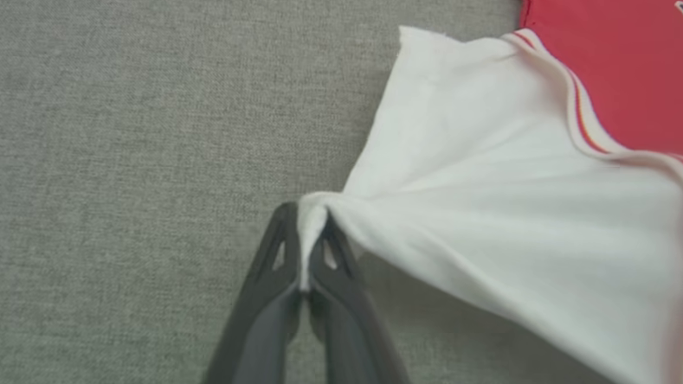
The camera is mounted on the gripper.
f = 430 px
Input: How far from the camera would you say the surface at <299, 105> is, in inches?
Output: 6.1 in.
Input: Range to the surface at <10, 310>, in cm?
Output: 11.0 cm.
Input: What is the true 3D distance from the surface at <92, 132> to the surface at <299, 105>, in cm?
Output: 7.4 cm.
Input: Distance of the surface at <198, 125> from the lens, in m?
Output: 0.144 m.
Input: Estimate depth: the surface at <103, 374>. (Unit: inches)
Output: 4.3 in.
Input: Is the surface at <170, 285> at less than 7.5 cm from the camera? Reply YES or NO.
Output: NO.
